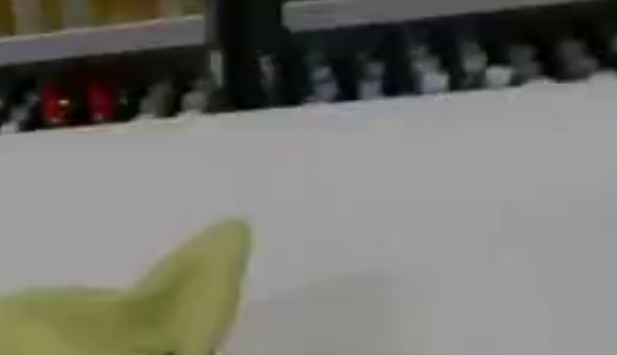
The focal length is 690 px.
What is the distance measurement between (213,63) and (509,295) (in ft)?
2.149

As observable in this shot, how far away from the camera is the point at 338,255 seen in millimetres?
332

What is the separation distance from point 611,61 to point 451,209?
82.4cm

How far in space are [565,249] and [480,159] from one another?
0.089 metres

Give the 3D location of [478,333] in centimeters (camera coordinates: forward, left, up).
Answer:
(28.2, -6.5, -6.1)

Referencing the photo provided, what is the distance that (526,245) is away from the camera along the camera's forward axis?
332 mm

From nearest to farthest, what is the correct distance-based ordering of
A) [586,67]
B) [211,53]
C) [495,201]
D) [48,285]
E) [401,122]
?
[48,285] → [495,201] → [401,122] → [211,53] → [586,67]

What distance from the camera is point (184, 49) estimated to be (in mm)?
1156

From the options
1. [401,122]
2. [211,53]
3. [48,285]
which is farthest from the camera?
[211,53]

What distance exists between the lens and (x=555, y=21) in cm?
119.3

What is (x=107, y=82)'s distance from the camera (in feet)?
3.584

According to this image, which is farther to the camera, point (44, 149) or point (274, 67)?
point (274, 67)

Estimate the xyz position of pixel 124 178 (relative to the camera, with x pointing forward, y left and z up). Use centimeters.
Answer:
(41.1, 11.3, 0.0)

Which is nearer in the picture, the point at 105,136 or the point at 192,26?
the point at 105,136

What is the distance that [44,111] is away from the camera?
1.062m

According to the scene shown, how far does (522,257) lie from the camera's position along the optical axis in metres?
0.324

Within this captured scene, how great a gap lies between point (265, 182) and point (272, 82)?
0.544 meters

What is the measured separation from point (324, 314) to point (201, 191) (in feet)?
0.425

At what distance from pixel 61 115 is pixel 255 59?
34.6cm

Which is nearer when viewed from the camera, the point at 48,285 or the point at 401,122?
the point at 48,285

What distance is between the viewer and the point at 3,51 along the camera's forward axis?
95.4cm

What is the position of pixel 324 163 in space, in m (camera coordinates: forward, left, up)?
(0.413, -0.007, 0.007)

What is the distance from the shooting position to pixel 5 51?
3.131 ft
